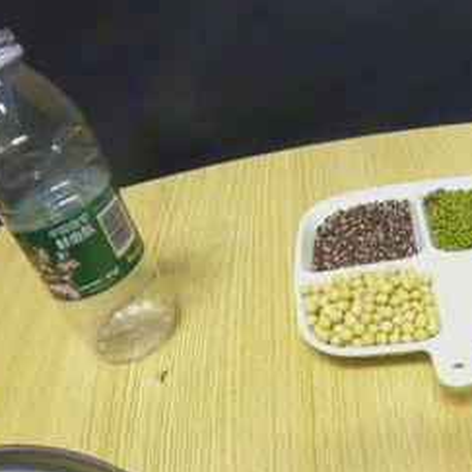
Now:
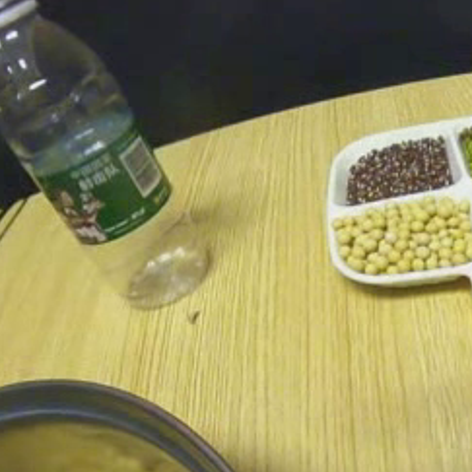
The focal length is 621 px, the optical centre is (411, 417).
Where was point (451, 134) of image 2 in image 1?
[416, 198]
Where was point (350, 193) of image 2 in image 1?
[316, 256]
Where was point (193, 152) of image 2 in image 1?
[162, 197]
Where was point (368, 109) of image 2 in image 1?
[336, 162]
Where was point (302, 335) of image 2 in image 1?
[268, 398]
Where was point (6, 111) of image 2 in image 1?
out of view
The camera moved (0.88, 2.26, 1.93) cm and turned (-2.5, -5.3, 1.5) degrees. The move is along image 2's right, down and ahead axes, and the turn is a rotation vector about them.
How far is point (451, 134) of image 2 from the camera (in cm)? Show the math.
Match in image 1: (416, 198)
Lens distortion: too large to triangulate
Depth ~ 35.7 cm
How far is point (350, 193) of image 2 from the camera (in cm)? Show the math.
Match in image 1: (316, 256)
Lens distortion: too large to triangulate
Depth ~ 34.6 cm
